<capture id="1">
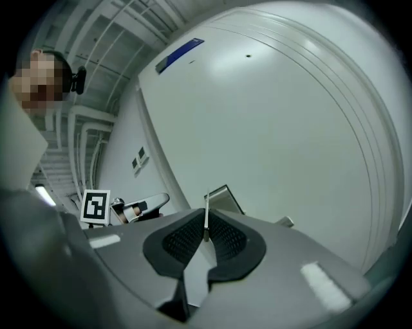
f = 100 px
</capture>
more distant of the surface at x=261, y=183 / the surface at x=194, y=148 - The surface at x=194, y=148
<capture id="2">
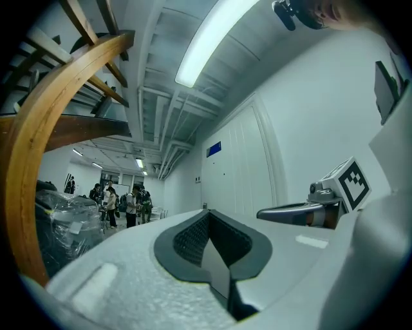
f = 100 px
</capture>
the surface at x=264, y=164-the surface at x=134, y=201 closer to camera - The surface at x=264, y=164
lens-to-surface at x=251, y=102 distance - 77.0 centimeters
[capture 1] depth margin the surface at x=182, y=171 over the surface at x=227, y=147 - 4.1 centimeters
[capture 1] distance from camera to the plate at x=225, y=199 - 21.0 centimeters
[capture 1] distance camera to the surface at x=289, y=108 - 18.7 centimeters
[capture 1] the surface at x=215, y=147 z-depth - 25.0 centimeters
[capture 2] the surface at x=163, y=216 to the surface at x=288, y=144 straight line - 421.3 centimeters
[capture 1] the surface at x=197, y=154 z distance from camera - 26.8 centimeters
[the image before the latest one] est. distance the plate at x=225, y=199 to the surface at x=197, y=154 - 14.0 centimeters
